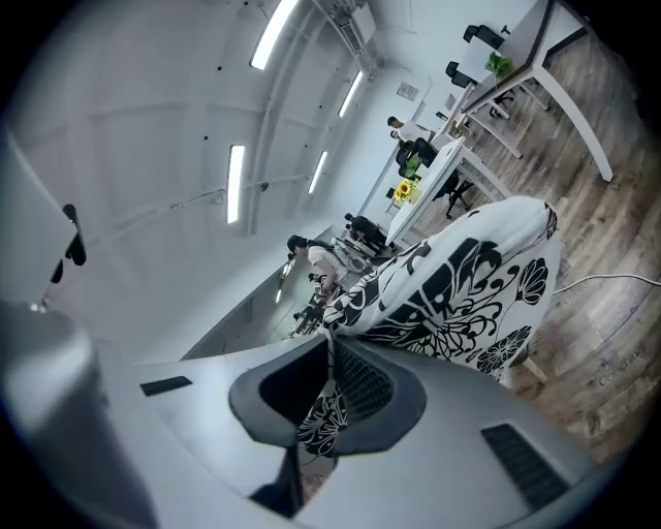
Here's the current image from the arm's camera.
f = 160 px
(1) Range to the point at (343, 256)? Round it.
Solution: roughly 1.5 meters
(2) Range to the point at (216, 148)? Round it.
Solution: roughly 1.9 meters
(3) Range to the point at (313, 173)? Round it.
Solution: roughly 3.9 meters
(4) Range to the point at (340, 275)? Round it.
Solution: roughly 1.5 meters
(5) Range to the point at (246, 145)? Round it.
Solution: roughly 2.3 meters
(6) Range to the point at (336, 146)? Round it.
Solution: roughly 4.3 meters
